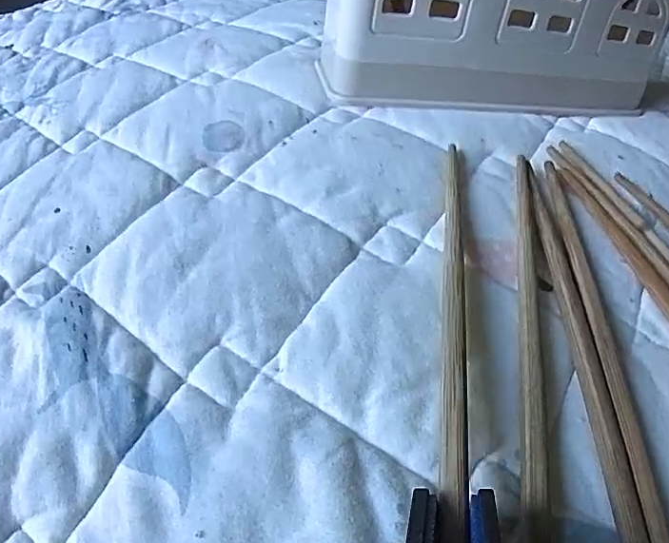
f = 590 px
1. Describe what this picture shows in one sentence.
Several wooden chopsticks lie on a pale quilted cloth near a light-coloured plastic container with rectangular openings, with dark gripper tips around one stick at the bottom edge.
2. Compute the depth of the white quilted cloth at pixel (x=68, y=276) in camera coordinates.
0.187 meters
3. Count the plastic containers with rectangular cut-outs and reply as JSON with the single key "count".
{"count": 1}
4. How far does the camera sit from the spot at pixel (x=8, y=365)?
0.158 meters
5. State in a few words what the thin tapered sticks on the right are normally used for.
picking up food
